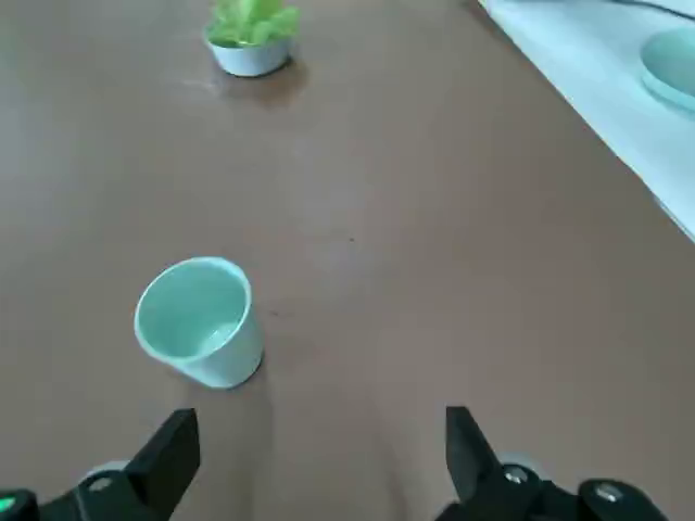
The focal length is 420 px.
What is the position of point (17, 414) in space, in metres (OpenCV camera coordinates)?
(-0.256, 0.118, 0.324)

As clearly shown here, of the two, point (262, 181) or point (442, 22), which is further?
point (442, 22)

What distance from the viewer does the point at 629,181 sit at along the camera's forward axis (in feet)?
1.391

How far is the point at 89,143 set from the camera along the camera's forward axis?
1.698 feet

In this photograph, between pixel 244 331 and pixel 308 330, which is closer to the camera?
pixel 244 331

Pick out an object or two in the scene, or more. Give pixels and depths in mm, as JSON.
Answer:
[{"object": "smaller grey dish", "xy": [675, 67], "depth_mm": 528}]

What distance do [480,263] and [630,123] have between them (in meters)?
0.278

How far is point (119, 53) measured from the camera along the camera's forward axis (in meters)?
0.643

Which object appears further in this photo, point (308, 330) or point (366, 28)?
point (366, 28)

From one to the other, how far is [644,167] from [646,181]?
0.022 metres

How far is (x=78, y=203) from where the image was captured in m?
0.457

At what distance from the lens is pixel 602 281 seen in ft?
1.179

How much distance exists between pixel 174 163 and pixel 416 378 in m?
0.364

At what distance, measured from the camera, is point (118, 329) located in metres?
0.363

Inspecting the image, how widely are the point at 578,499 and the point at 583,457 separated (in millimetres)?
230

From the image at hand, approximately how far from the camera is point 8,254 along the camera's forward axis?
0.420 metres

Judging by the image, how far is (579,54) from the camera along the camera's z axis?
56.8 centimetres

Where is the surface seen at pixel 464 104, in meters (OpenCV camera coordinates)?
(0.142, -0.194, 0.515)
